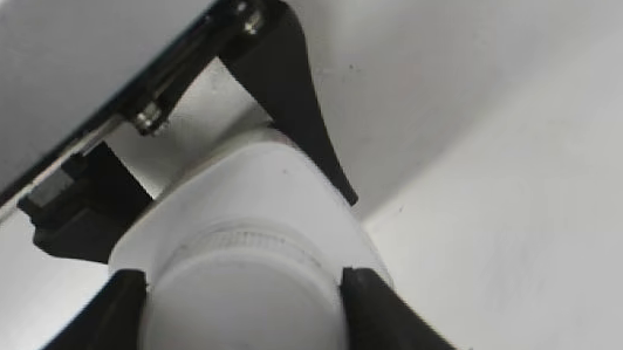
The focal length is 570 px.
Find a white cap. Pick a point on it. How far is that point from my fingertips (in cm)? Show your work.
Where the fingertips would meet: at (245, 312), depth ≈ 12.1 cm
White cap: at (244, 330), depth ≈ 9.4 cm
Forward = object depth - fingertip depth = 9.4 - 12.1 = -2.7 cm
Right of the fingertips ≈ 0.0 cm
Down from the fingertips ≈ -0.3 cm
Straight-line distance = √(forward² + right² + down²) = √((-2.7)² + 0.0² + (-0.3)²) = 2.7 cm
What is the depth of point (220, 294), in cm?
9.3
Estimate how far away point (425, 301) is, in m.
0.227
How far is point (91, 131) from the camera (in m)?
0.159
